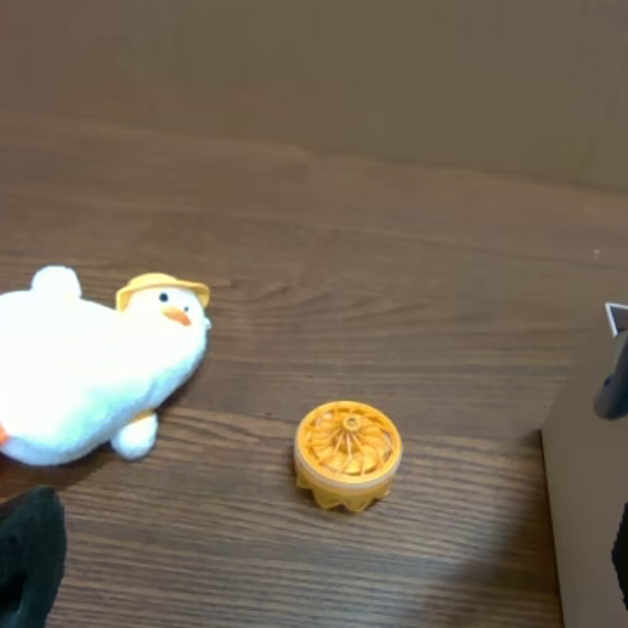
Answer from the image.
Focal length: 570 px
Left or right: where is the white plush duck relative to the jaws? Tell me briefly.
Going by the photo, left.
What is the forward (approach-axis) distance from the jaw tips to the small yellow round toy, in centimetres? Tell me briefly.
About 15.1 centimeters.
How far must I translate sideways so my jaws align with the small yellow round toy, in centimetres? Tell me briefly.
About 0.2 centimeters right.
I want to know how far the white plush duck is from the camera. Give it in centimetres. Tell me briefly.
About 23.6 centimeters.
